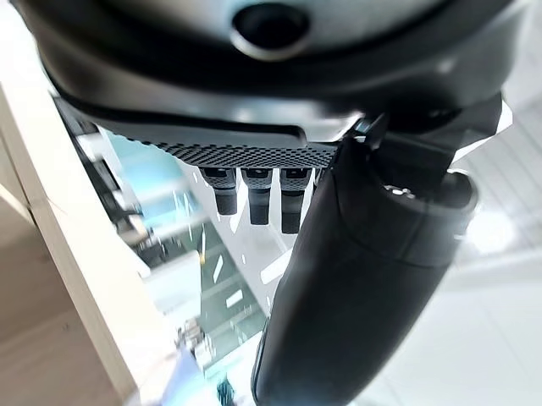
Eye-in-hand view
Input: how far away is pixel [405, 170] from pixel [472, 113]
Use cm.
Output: 1.6cm
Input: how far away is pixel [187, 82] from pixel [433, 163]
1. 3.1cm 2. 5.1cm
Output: 2
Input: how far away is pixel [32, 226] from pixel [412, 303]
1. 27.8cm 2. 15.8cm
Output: 1
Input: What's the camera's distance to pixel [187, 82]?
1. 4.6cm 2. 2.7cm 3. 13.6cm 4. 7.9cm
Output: 1
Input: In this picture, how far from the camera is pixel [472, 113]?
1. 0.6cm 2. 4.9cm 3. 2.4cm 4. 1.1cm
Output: 2
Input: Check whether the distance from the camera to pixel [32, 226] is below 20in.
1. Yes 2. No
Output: 1
